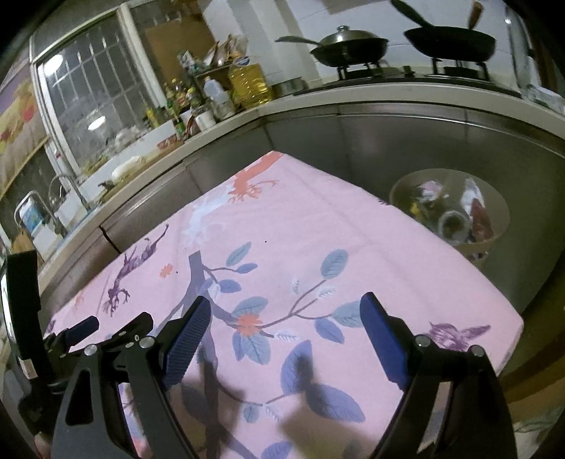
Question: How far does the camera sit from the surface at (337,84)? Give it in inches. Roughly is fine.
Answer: 21

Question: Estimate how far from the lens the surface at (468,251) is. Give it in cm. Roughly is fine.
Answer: 20

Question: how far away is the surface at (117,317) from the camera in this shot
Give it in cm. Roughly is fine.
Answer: 28

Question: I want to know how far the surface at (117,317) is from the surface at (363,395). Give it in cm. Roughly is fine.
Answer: 38

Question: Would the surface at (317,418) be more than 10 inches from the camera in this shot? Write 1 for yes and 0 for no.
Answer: 0

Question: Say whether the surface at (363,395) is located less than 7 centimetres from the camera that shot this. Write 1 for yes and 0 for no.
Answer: 0

